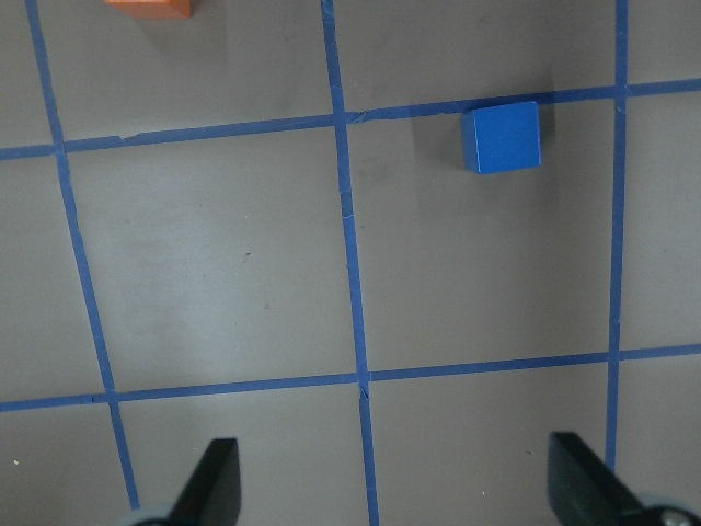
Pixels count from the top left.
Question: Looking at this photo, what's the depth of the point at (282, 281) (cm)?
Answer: Its depth is about 46.9 centimetres.

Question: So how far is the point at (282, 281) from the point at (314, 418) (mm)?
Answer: The distance is about 142 millimetres.

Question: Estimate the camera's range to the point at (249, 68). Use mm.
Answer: Depth: 427 millimetres.

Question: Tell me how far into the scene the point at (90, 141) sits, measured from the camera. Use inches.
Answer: I'd say 17.4 inches.

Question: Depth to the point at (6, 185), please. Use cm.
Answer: Depth: 45.1 centimetres.

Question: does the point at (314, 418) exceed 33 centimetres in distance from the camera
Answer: Yes.

